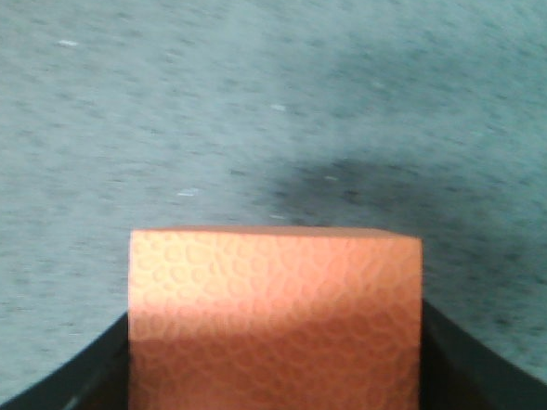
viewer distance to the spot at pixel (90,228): 0.219 meters
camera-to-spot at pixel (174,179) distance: 0.217 meters
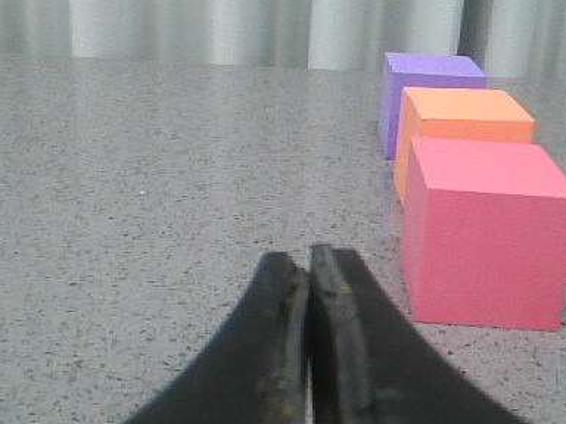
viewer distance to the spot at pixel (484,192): 0.279 meters
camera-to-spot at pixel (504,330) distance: 0.303 meters
